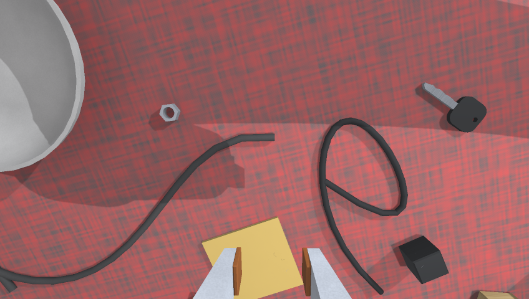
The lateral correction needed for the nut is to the left.
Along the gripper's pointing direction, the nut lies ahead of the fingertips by 0.087 m.
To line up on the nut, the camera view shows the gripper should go up.
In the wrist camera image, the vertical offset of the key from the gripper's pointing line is 0.071 m up.
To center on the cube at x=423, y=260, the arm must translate right.
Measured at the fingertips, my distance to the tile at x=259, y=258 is 0.113 m.
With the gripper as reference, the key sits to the right.
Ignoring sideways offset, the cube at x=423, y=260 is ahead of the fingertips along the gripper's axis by 0.074 m.
